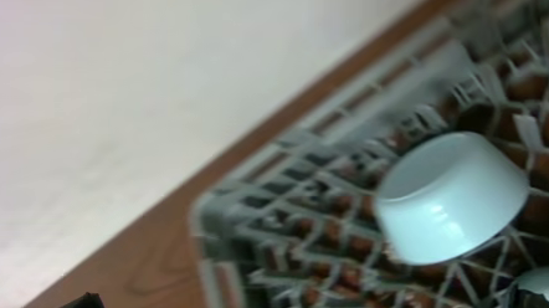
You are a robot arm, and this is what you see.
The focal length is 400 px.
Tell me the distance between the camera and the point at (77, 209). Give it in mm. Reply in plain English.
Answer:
Roughly 608 millimetres.
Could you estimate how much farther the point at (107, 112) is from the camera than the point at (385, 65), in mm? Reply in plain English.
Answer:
The point at (107, 112) is 101 millimetres farther back.
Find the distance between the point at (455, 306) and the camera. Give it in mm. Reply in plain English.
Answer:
About 334 millimetres from the camera.
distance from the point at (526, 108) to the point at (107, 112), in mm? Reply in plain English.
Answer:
The distance is about 428 millimetres.
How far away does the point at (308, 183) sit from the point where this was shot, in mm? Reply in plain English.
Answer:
About 459 millimetres.
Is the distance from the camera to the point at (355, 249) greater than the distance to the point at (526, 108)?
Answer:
Yes.
